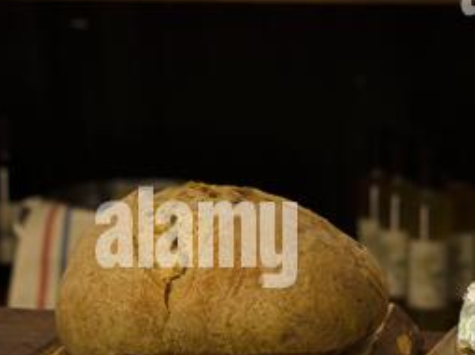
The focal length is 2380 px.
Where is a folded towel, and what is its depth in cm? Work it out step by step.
Location: (43, 251)
Edge pixels: (23, 307), (60, 204)
Size in the image = √((60 - 23)² + (307 - 204)²) = 109 px
Real size ≈ 14.4 cm
Distance = focal length × real size / size in the image = 2380 × 14.4 / 109 = 314.4 cm
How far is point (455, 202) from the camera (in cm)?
307.5
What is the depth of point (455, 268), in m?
3.069
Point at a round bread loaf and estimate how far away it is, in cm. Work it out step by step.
Location: (221, 303)
Edge pixels: (57, 314), (386, 292)
Size in the image = √((386 - 57)² + (314 - 292)²) = 330 px
Real size ≈ 26.5 cm
Distance = focal length × real size / size in the image = 2380 × 26.5 / 330 = 191.1 cm
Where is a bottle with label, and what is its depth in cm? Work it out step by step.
Location: (431, 251)
Edge pixels: (429, 150), (431, 329)
Size in the image = √((431 - 429)² + (329 - 150)²) = 179 px
Real size ≈ 22.9 cm
Distance = focal length × real size / size in the image = 2380 × 22.9 / 179 = 304.5 cm
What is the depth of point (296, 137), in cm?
332.0
